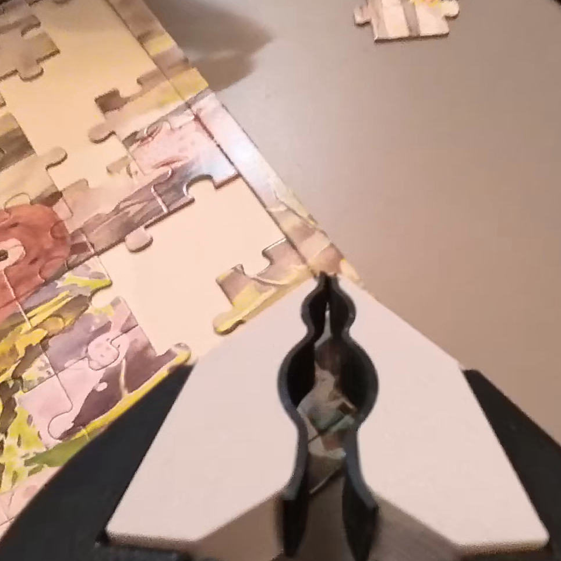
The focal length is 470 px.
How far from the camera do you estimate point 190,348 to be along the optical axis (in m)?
0.17

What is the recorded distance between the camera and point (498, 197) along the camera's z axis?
0.598 ft

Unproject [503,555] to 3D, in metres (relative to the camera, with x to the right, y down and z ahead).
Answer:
(0.030, 0.037, 0.057)

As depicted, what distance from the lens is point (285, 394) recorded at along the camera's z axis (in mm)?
88

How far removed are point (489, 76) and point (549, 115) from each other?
32 mm

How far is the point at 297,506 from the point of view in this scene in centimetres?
7.0

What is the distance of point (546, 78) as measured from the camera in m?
0.20

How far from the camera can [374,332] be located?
0.10 m

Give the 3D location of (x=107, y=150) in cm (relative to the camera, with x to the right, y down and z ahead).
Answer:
(-6.9, -5.2, 20.9)

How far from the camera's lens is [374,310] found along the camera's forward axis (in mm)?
111

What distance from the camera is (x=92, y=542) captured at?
0.210 ft

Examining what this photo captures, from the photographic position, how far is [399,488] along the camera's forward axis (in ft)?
0.22

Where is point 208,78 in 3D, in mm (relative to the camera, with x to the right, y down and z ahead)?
(-29, -87, 220)
